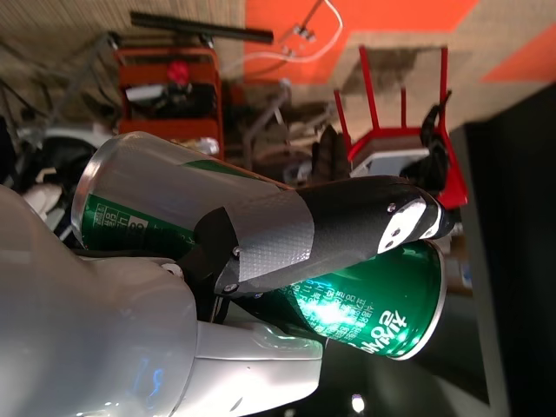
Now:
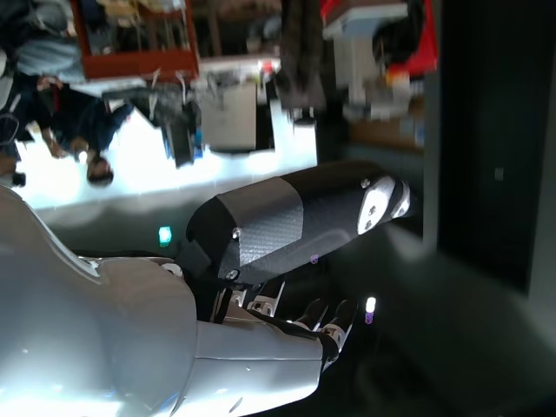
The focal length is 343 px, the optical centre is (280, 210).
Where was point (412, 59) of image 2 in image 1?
[441, 196]
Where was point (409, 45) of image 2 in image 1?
[436, 183]
